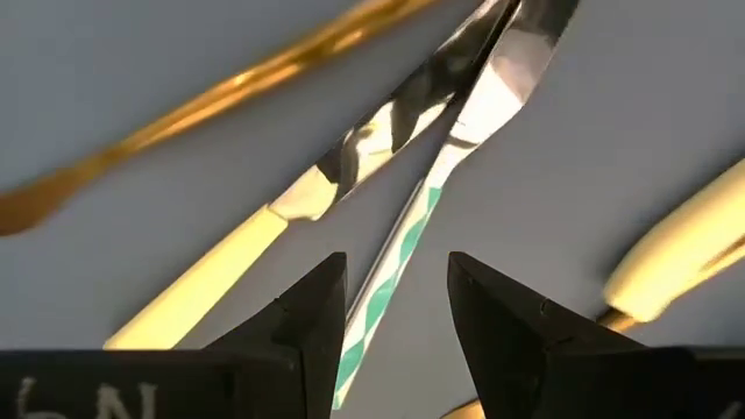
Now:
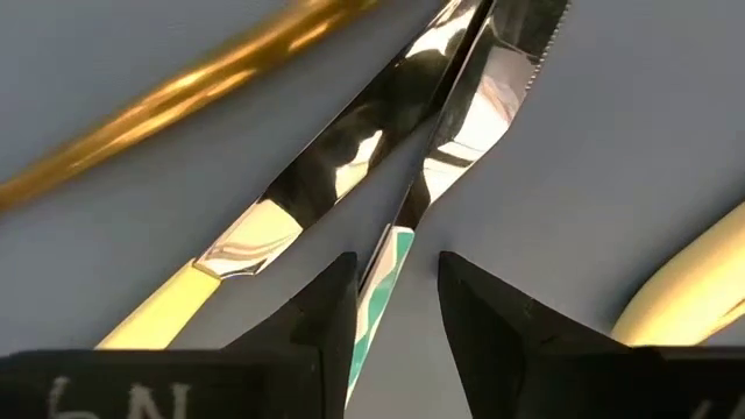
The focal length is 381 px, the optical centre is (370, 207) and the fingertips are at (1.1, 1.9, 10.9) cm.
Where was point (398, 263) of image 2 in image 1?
[428, 212]
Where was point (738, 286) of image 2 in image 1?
[726, 237]
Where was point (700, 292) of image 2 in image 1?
[686, 246]
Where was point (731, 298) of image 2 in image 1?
[716, 250]
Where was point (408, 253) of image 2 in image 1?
[436, 205]
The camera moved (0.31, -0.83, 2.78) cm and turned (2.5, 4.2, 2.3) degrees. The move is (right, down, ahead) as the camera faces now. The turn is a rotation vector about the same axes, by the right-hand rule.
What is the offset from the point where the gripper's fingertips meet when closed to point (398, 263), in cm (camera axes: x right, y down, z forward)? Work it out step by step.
Match in image 1: (428, 212)
Lens distortion: small
Without the rotation = (428, 212) rotated by (-2.5, -4.2, -2.3) degrees = (400, 227)
Disparity in y = 227 - 263 = -36 px
Pixels from centre = 227 - 207 = 20 px
Depth = (focal length * move down - pixels from centre * move ahead) / disparity = (381 * (-0.83) - 20 * 2.78) / (-36) = (-316.23 - 55.6) / (-36) = -371.83 / (-36) = 10.3 cm
Right of the camera = (x - centre x) * depth / focal length = (398 - 370) * 10.3 / 381 = 0.8 cm
Down from the camera = (y - centre y) * depth / focal length = (263 - 207) * 10.3 / 381 = 1.5 cm
From the fingertips = (right, down, depth) - fingertips = (0.8, 1.5, 10.3) - (1.1, 1.9, 10.9) = (-0.3, -0.4, -0.6) cm
Between the fingers? yes
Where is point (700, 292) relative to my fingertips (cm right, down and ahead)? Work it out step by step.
Match in image 1: (686, 246)
Lens distortion: small
Without the rotation = (686, 246) rotated by (-2.5, -4.2, -2.3) degrees = (644, 249)
Disparity in x = 644 - 700 = -56 px
Pixels from centre = 644 - 370 = 274 px
Depth = (focal length * move right - pixels from centre * move ahead) / disparity = (381 * 0.31 - 274 * 2.78) / (-56) = (118.11 - 761.72) / (-56) = -643.61 / (-56) = 11.5 cm
Right of the camera = (x - centre x) * depth / focal length = (700 - 370) * 11.5 / 381 = 10.0 cm
Down from the camera = (y - centre y) * depth / focal length = (292 - 207) * 11.5 / 381 = 2.6 cm
From the fingertips = (right, down, depth) - fingertips = (10.0, 2.6, 11.5) - (1.1, 1.9, 10.9) = (8.9, 0.7, 0.6) cm
Between the fingers? no
